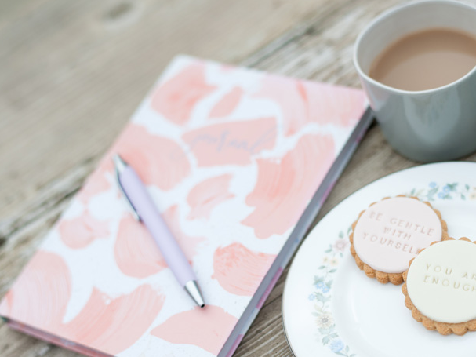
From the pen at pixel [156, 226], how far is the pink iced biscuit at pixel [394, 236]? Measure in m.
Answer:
0.144 metres
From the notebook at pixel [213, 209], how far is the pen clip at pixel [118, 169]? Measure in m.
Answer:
0.072 metres
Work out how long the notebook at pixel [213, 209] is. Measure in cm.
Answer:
21.9 centimetres
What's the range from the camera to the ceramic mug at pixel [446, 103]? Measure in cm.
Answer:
44.0 centimetres
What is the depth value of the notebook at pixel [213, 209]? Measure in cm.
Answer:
49.4 centimetres
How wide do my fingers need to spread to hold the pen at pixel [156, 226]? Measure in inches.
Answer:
0.4 inches
